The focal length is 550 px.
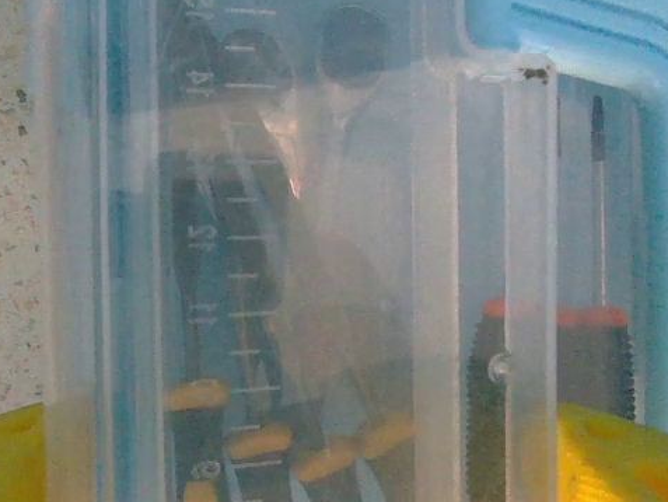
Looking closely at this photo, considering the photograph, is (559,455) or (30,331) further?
(30,331)

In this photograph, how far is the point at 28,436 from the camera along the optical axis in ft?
0.243

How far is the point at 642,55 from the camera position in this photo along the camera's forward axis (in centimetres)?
9.3

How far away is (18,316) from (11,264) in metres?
0.018

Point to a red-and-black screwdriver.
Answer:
(488,443)

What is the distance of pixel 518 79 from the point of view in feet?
0.290

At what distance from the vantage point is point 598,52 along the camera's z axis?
90 millimetres

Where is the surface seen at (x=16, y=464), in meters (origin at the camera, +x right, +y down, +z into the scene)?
(-0.042, 0.028, 0.069)

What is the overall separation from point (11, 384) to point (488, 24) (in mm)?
181

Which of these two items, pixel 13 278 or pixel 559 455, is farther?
pixel 13 278

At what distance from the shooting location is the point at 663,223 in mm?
100

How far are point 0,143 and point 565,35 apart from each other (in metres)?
0.171

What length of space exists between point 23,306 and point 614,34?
0.182 metres

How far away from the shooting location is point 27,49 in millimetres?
173

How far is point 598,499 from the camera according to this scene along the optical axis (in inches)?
2.86

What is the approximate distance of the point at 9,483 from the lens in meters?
0.068

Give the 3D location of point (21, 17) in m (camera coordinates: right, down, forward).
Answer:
(-0.105, -0.078, 0.172)
